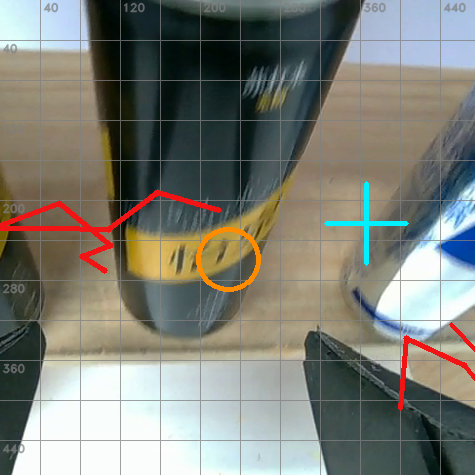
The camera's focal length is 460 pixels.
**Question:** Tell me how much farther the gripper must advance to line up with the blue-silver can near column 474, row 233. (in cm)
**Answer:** around 2.2 cm

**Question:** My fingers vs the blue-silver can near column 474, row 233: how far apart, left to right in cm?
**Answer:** right 9.3 cm

